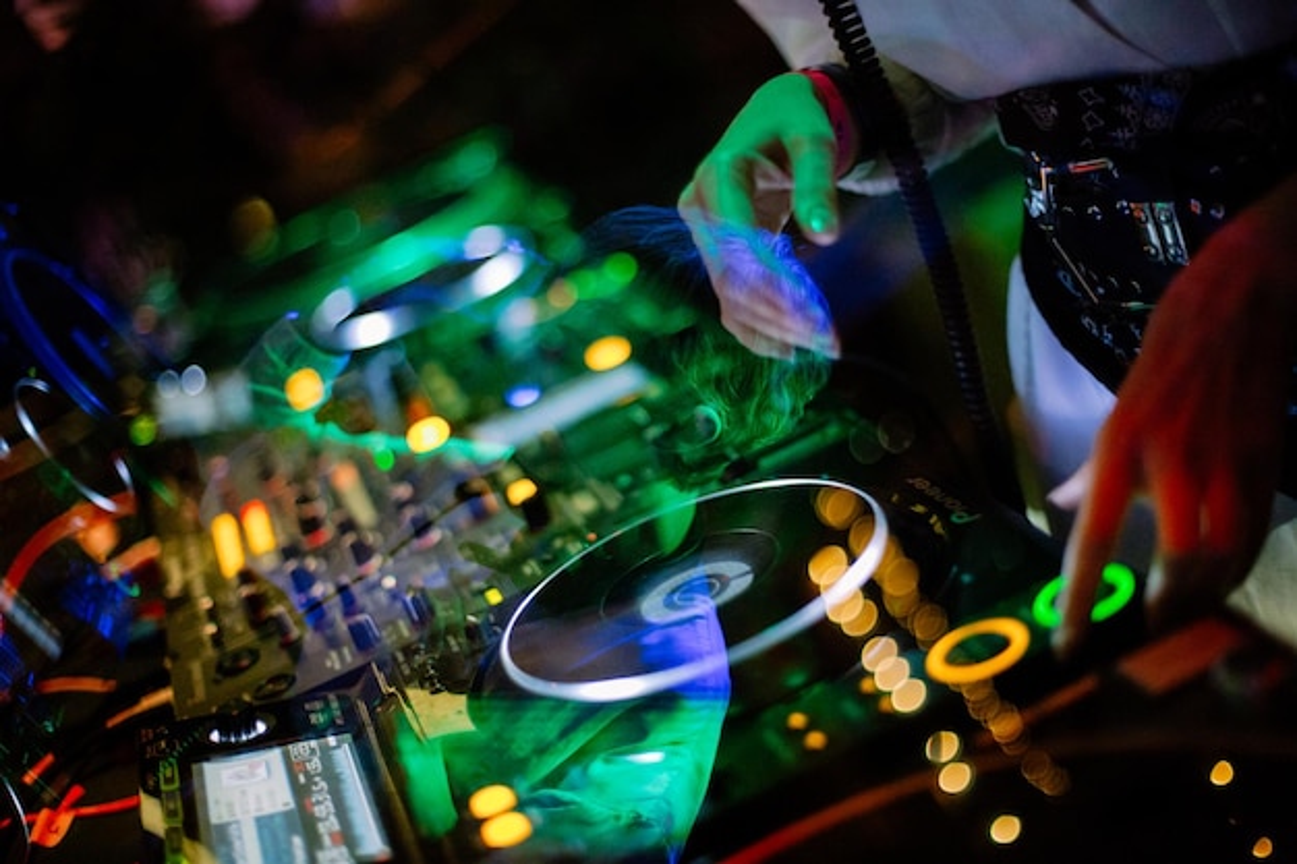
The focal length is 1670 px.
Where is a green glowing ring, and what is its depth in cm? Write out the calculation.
Pixel: (1101, 608)
Endpoints: (1032, 612), (1134, 583)
Span in the image = √((1134 - 1032)² + (612 - 583)²) = 106 px
Actual span ≈ 3.9 cm
Depth = focal length · actual span / span in the image = 1670 · 3.9 / 106 = 61.4 cm
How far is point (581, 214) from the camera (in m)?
1.049
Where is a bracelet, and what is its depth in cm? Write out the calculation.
Pixel: (844, 114)
Endpoints: (823, 65), (860, 160)
Span in the image = √((860 - 823)² + (160 - 65)²) = 102 px
Actual span ≈ 4.8 cm
Depth = focal length · actual span / span in the image = 1670 · 4.8 / 102 = 78.6 cm
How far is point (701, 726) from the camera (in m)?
0.651
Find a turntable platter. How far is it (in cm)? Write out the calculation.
Pixel: (690, 587)
Endpoints: (504, 666), (885, 516)
Span in the image = √((885 - 504)² + (666 - 516)²) = 409 px
Actual span ≈ 17.8 cm
Depth = focal length · actual span / span in the image = 1670 · 17.8 / 409 = 72.7 cm
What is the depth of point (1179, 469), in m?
0.578
